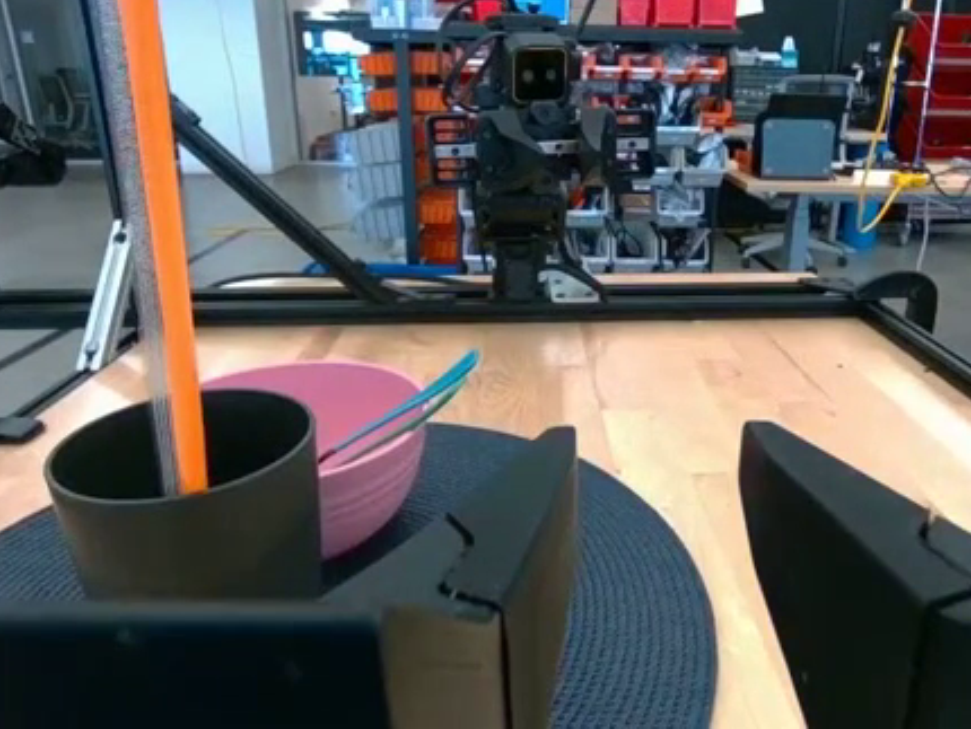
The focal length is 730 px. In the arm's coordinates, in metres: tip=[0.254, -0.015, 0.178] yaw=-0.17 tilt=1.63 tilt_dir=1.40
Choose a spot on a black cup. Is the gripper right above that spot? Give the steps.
Black cup: at (217, 545)
Going straight down, the gripper lands: below the picture
Gap right in the picture ~ -0.117 m
Gap up in the picture ~ 0.082 m
Picture right, in the arm's axes = (cos(yaw), sin(yaw)) = (cos(-0.17), sin(-0.17)) = (0.986, -0.169)
Picture up, in the arm's axes = (-sin(yaw), cos(yaw)) = (0.169, 0.986)
Move = gap right * picture right + gap up * picture up = -0.117 * (0.986, -0.169) + 0.082 * (0.169, 0.986) = (-0.102, 0.101) m
New position = tip + move = (0.254, -0.015) + (-0.102, 0.101) = (0.152, 0.086) m
Length of the move = sqrt((-0.102)**2 + 0.101**2) = 0.144 m
Lined up (within 0.02 m)? 0.144 >= 0.02, so no
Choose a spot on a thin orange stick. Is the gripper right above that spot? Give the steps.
Thin orange stick: at (159, 172)
Going straight down, the gripper lands: below the picture
Gap right in the picture ~ -0.105 m
Gap up in the picture ~ 0.062 m
Picture right, in the arm's axes = (cos(yaw), sin(yaw)) = (cos(-0.17), sin(-0.17)) = (0.986, -0.169)
Picture up, in the arm's axes = (-sin(yaw), cos(yaw)) = (0.169, 0.986)
Move = gap right * picture right + gap up * picture up = -0.105 * (0.986, -0.169) + 0.062 * (0.169, 0.986) = (-0.093, 0.079) m
New position = tip + move = (0.254, -0.015) + (-0.093, 0.079) = (0.161, 0.064) m
Length of the move = sqrt((-0.093)**2 + 0.079**2) = 0.122 m
Lined up (within 0.02 m)? 0.122 >= 0.02, so no
